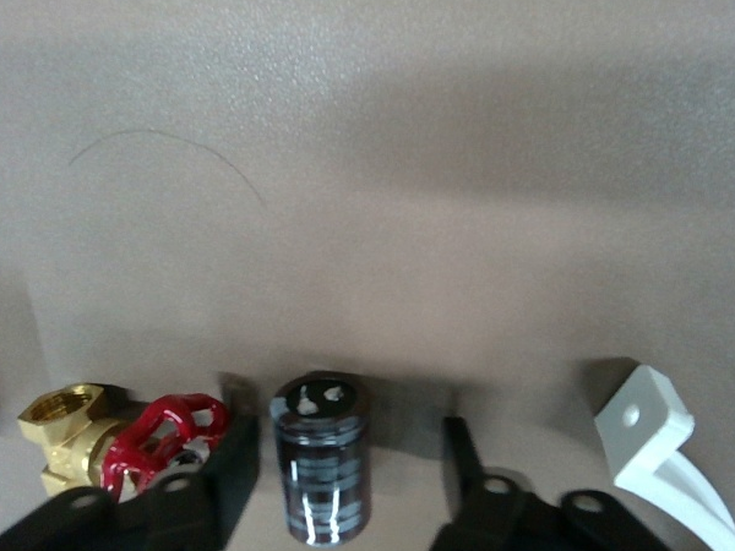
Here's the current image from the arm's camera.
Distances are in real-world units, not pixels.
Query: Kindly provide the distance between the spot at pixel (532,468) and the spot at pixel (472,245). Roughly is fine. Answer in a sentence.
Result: The spot at pixel (472,245) lies at a distance from the spot at pixel (532,468) of about 3 in.
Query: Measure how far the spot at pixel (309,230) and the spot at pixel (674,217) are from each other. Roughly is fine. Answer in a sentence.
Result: From the spot at pixel (309,230) to the spot at pixel (674,217) it is 4 in.
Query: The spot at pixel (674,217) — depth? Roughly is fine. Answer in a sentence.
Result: The estimated depth of the spot at pixel (674,217) from the camera is 5 in.
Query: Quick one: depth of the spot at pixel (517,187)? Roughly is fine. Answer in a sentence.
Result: Measured from the camera, the spot at pixel (517,187) is 5 in away.
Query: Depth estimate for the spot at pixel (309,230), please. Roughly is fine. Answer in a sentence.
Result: In camera coordinates, the spot at pixel (309,230) has a depth of 6 in.
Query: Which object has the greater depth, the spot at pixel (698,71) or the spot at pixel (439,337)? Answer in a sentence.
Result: Seen from the camera, of the spot at pixel (698,71) and the spot at pixel (439,337) the further one is the spot at pixel (439,337).
